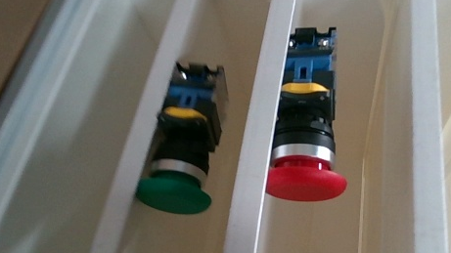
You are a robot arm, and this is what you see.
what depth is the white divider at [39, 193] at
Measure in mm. ~207 mm
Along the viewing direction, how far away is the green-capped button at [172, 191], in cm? ~17.9 cm
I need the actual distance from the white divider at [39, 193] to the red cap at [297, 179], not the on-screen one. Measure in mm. ~145 mm
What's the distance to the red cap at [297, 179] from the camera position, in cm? ~16.6 cm
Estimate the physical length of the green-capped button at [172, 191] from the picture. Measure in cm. ~3.5 cm
